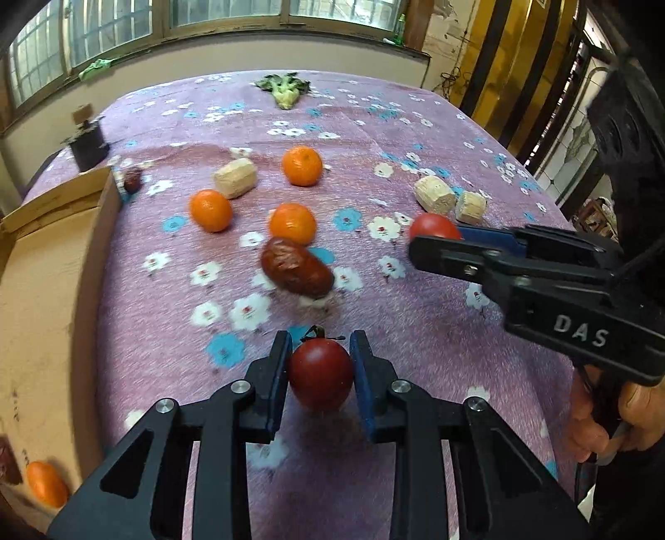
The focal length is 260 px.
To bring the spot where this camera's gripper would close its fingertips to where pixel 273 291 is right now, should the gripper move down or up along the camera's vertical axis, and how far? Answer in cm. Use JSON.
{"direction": "up", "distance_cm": 2.3}

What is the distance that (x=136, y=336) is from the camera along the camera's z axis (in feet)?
0.418

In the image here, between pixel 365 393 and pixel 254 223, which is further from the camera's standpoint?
pixel 254 223

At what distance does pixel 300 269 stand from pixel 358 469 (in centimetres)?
11.7

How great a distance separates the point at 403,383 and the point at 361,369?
1.8 centimetres

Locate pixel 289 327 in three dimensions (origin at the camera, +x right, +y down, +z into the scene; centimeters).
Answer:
(-1.8, 3.2, 14.8)

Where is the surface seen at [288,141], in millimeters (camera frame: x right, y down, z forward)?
(-36, -148, 262)

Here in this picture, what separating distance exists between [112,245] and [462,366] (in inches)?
11.13

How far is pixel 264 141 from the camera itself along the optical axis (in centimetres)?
25.2

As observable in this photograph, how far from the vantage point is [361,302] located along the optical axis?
0.531ft

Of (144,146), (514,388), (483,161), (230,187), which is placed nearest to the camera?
(514,388)

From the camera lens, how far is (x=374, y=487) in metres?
0.098

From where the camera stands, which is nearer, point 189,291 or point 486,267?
point 486,267

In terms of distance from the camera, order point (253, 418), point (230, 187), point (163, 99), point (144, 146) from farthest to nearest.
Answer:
point (163, 99)
point (144, 146)
point (230, 187)
point (253, 418)

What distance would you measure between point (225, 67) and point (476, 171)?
1.198 m

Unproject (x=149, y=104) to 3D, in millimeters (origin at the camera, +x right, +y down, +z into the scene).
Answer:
(-349, -343, 350)

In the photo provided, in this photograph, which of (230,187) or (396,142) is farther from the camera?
(396,142)

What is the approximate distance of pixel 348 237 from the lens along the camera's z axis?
193mm

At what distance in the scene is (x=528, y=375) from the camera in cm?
14.0

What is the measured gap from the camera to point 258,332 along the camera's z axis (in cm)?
14.3

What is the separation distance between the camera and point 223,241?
0.581 ft

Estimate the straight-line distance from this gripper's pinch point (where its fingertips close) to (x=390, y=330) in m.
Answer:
0.050

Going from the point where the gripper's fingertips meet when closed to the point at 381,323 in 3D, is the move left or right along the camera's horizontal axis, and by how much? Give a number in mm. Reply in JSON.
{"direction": "right", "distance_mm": 39}

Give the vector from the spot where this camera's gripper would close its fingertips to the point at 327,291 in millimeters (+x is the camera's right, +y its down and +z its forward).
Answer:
(5, -23, 24)

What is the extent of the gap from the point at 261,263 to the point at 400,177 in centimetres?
18.3

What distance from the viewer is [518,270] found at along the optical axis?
0.233 feet

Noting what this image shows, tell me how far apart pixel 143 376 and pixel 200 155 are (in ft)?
0.718
